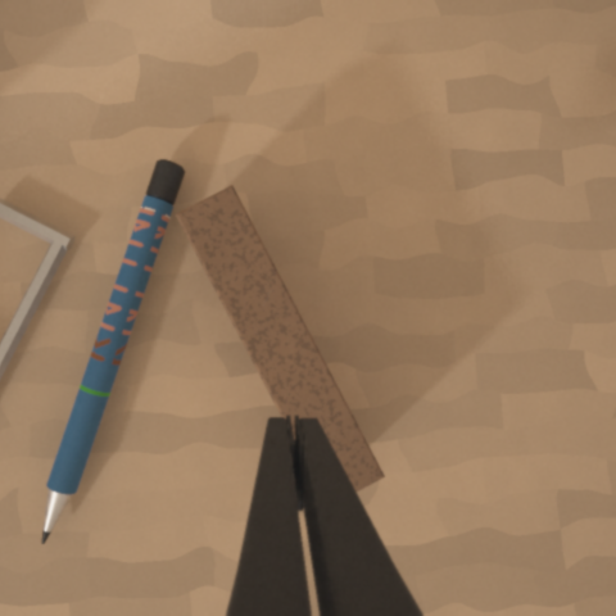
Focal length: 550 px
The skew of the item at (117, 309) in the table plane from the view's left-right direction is 71 deg.
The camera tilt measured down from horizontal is 83 deg.
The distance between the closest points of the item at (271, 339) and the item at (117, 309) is 0.006 m.
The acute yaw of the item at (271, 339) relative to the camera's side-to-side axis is 62 deg.
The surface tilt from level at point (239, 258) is 0 deg.
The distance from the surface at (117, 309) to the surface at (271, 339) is 0.056 m.
